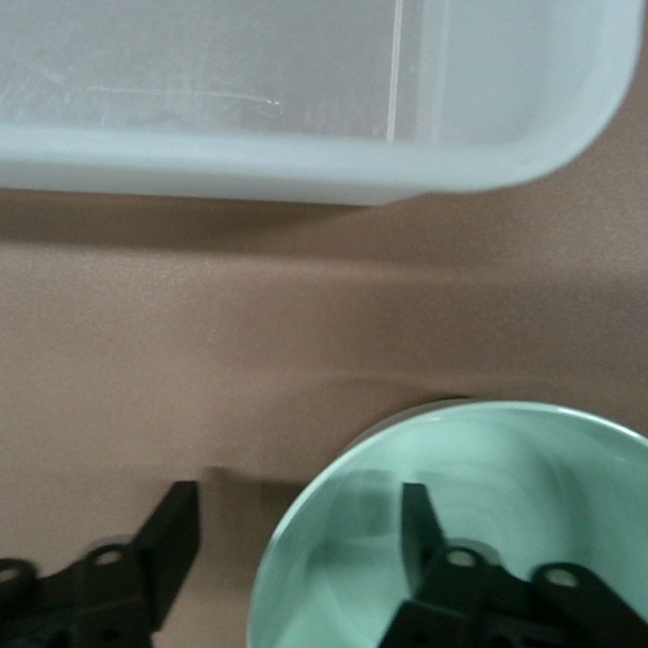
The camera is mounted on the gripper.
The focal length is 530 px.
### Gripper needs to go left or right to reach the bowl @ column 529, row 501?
Easy: right.

